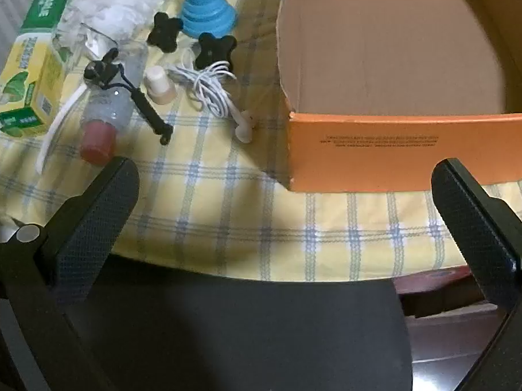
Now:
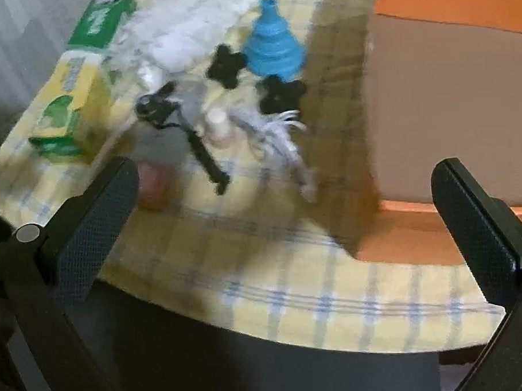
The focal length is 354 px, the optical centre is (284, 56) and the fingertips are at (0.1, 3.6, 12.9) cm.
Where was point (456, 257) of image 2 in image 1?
[391, 186]
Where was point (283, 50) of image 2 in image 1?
[214, 11]
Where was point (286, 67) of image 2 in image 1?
[218, 27]
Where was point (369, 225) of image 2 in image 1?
[300, 158]
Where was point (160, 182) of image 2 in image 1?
[109, 137]
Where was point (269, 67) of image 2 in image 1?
[202, 28]
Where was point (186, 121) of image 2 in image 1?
[129, 81]
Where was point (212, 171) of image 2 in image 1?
[155, 123]
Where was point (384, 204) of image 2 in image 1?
[292, 117]
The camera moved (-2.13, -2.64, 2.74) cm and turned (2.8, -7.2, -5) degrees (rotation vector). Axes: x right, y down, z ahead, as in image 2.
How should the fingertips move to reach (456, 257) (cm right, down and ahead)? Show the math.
Same point in image 1: (391, 186)
Lens distortion: too large to triangulate
Estimated depth ~ 17.7 cm
Right of the camera ~ 10.8 cm
Down from the camera ~ 12.7 cm
From the fingertips = (right, down, depth) - fingertips = (10.8, 12.7, 17.7) - (0.1, 3.6, 12.9) = (10.7, 9.1, 4.8) cm
If I closed now, would that point be between the fingertips? no
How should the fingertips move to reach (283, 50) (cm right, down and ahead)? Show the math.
Same point in image 1: (214, 11)
Lens distortion: small
With the camera's turn undone = (214, 11) rotated by (-2.8, 7.2, 5) degrees = (263, 25)
Shift in y = 25 - 50 = -25 px
Pixels from centre = 25 - 56 = -31 px
Depth = (focal length * move down - pixels from centre * move ahead) / shift = (354 * (-2.64) - (-31) * 2.74) / (-25) = (-934.56 - (-84.94)) / (-25) = -849.62 / (-25) = 34.0 cm
Right of the camera = (x - centre x) * depth / focal length = (283 - 284) * 34.0 / 354 = -0.1 cm
Down from the camera = (y - centre y) * depth / focal length = (50 - 56) * 34.0 / 354 = -0.6 cm
From the fingertips = (right, down, depth) - fingertips = (-0.1, -0.6, 34.0) - (0.1, 3.6, 12.9) = (-0.2, -4.2, 21.1) cm
If I closed now, would that point be between the fingertips? no
